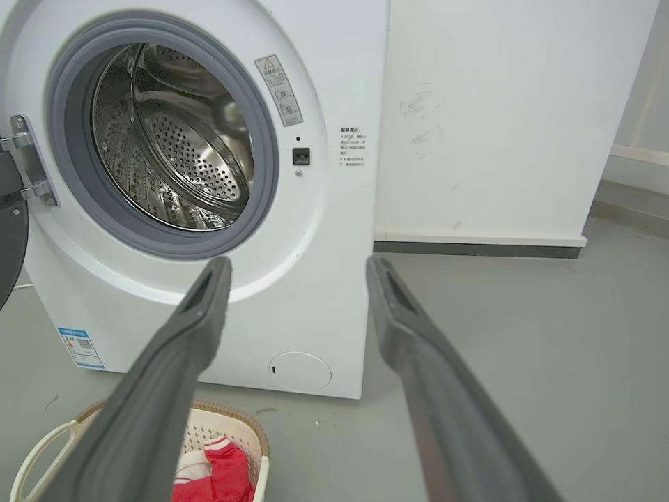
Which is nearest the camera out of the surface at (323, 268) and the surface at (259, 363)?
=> The surface at (323, 268)
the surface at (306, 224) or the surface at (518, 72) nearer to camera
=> The surface at (306, 224)
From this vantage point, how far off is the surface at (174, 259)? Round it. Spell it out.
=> Fifty-four centimetres
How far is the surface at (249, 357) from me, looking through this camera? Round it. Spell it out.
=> Sixty-two centimetres
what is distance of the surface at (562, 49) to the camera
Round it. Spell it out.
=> Eighty-six centimetres
